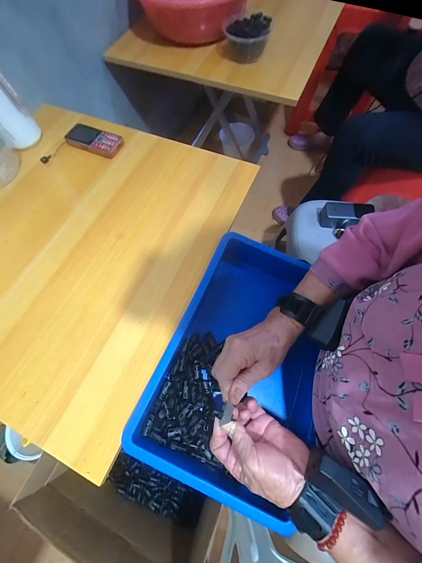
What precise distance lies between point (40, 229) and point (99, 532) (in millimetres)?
657

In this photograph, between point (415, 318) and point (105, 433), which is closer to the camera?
point (415, 318)

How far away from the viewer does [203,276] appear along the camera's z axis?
39.8cm

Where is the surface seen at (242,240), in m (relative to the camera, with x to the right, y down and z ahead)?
(0.058, -0.075, 0.418)

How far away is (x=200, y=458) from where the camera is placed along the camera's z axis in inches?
12.83

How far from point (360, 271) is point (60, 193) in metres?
0.60

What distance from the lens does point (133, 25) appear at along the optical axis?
76.8 cm

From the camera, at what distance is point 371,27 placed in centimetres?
68.1

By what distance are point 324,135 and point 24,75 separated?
3.905 feet

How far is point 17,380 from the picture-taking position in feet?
1.10

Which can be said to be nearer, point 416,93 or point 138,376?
point 138,376

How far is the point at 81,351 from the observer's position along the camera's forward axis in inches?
13.79

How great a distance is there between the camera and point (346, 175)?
730 mm

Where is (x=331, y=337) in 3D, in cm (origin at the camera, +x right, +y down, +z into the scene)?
(15.4, 7.2, 29.1)

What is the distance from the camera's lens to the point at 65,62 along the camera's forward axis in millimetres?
603

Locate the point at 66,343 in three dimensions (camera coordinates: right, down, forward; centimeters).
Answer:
(-22.7, 9.8, 35.7)

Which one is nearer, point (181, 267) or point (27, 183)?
point (181, 267)

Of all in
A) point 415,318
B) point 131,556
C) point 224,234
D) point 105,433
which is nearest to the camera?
point 415,318

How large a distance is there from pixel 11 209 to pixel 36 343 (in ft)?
1.01

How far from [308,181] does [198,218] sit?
0.90 meters

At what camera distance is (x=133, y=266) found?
0.40m

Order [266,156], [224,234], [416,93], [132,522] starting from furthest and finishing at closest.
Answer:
1. [266,156]
2. [416,93]
3. [132,522]
4. [224,234]

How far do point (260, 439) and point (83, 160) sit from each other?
645 mm
